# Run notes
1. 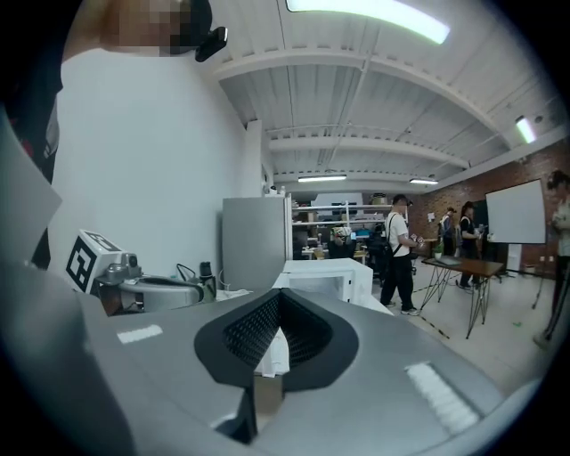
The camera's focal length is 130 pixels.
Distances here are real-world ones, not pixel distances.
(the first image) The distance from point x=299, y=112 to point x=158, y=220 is 7 feet.
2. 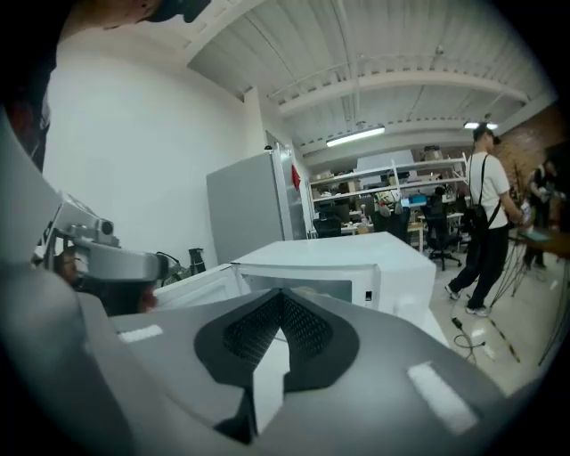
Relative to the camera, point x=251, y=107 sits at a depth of 4 feet.
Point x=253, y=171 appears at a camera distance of 2 feet.
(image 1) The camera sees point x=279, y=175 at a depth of 12 feet.
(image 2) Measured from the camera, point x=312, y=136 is 9 feet away.
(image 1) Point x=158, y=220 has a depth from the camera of 2 feet.
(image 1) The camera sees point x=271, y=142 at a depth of 7 feet.
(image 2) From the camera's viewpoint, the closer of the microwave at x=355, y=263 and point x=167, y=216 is the microwave at x=355, y=263.
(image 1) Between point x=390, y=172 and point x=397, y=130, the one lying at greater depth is point x=390, y=172.
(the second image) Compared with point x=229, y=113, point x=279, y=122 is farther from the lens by 2 feet.
